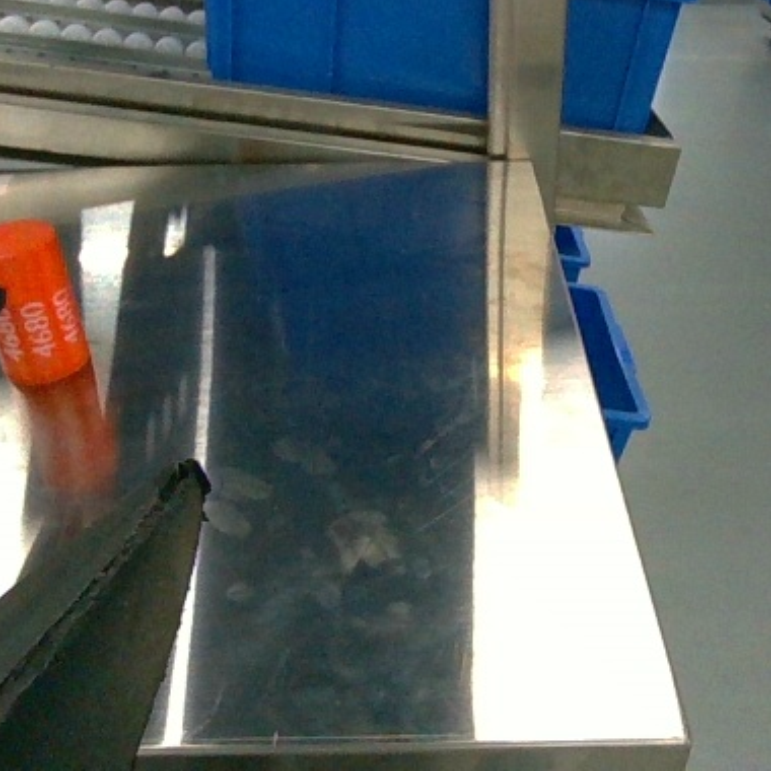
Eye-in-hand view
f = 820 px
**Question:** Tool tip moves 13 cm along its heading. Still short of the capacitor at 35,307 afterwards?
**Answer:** yes

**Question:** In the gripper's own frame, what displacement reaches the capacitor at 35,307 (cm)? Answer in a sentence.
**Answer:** It's 23.9 cm left, 15.3 cm down and 29.9 cm forward in the gripper's frame.

